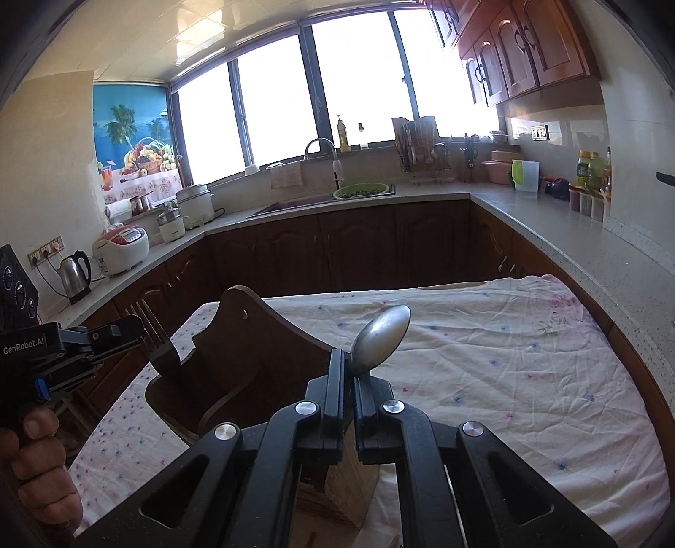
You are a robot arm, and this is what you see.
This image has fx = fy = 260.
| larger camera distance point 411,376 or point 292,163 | point 292,163 |
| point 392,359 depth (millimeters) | 318 |
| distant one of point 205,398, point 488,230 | point 488,230 |
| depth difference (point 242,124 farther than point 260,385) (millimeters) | 1510 |
